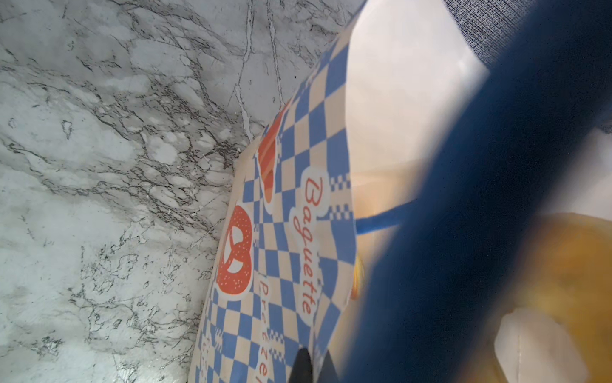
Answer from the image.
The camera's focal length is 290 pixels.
Input: Which lies at a shorter distance from the camera: the surface at (133,375) or the surface at (194,70)? Reply in plain English.
Output: Of the surface at (133,375) and the surface at (194,70), the shallower in depth is the surface at (133,375).
Input: How long would a straight line from the surface at (272,83) to the surface at (133,375) be, in inches? Reply in plain English.
Output: Straight-line distance, the surface at (272,83) to the surface at (133,375): 13.1 in.
Input: Where along the depth axis is the surface at (34,249), counting from the camera, in inches? Reply in plain English.
Output: The distance from the camera to the surface at (34,249) is 9.6 in.
Input: What distance is the surface at (146,275) from the camera at, in inches? Reply in plain English.
Output: The surface at (146,275) has a depth from the camera of 11.1 in.
Input: Taking the surface at (32,71) as the closer one, how much farther is the surface at (272,83), in inches? Reply in plain English.
Output: Subtracting the depth of the surface at (32,71) from that of the surface at (272,83) gives 4.2 in.
